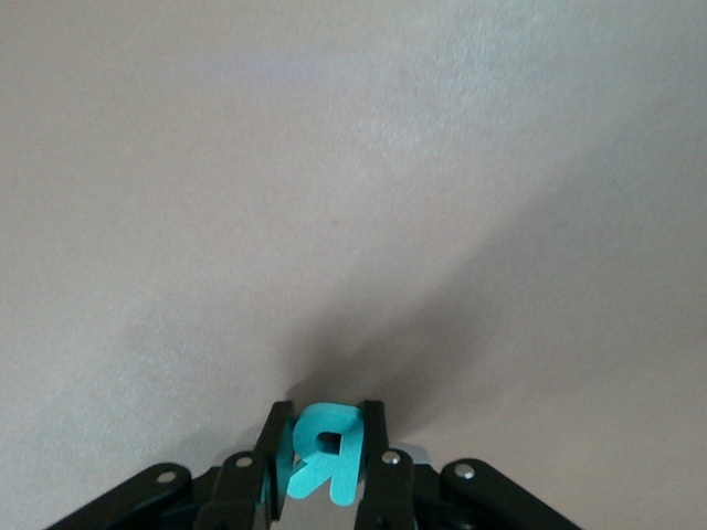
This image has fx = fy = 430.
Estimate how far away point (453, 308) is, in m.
0.157
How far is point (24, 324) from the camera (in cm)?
16.2
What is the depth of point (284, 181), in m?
0.156
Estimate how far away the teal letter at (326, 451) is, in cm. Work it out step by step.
Physical size ≈ 2.8 cm
Edge pixels: (323, 482), (331, 403)
Size in pixels = sqrt((331 - 323)^2 + (482 - 403)^2) = 79 px
Depth = focal length * physical size / size in pixels = 430 * 2.8 / 79 = 15.2 cm
